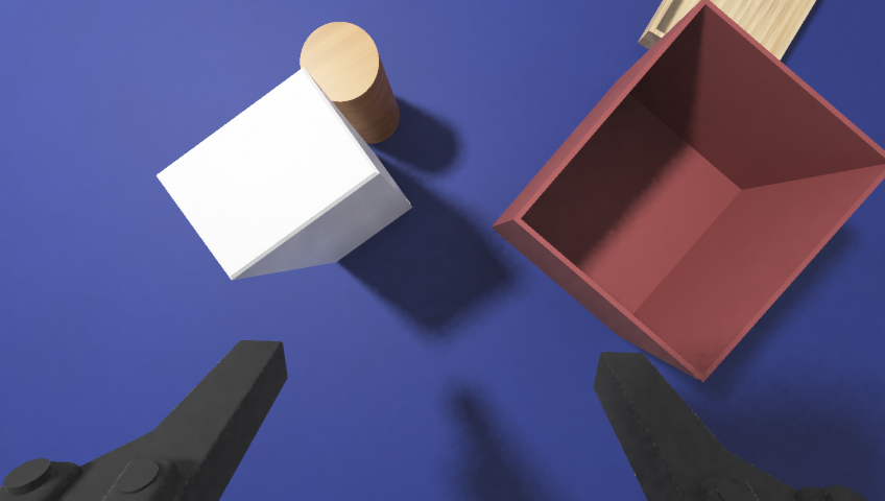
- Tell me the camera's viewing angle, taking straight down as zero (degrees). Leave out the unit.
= 1
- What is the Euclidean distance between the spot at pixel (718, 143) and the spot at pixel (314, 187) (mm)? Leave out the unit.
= 160
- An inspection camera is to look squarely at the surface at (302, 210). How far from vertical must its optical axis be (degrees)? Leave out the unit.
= 0
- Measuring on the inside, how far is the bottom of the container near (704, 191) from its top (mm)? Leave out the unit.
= 59
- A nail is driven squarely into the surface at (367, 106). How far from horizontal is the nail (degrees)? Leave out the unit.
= 0
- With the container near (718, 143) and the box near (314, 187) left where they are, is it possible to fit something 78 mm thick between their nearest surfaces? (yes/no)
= no
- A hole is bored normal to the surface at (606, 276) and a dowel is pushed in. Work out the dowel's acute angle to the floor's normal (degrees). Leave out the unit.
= 0
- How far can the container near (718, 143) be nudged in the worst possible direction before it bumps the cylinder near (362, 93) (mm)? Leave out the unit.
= 60
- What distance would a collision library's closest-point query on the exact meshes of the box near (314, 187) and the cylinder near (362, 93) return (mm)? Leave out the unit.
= 4
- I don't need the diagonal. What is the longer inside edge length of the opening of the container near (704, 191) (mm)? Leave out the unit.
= 82
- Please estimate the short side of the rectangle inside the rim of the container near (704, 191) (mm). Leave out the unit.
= 71
